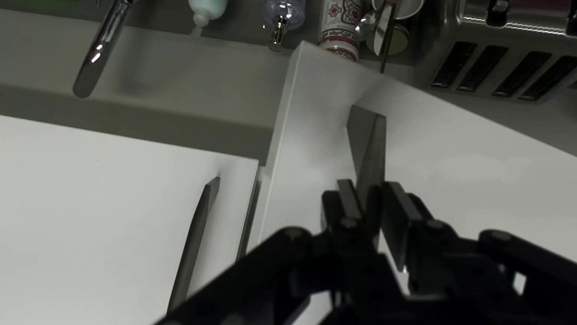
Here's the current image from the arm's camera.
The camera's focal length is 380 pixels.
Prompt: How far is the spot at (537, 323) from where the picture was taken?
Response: 77 mm

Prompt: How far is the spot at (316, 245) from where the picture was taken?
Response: 124 mm

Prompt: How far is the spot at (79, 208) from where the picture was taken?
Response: 402 mm

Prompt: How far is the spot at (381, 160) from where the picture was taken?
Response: 186 mm

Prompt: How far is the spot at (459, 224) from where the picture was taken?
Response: 224 mm

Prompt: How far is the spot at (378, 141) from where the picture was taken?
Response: 191 mm

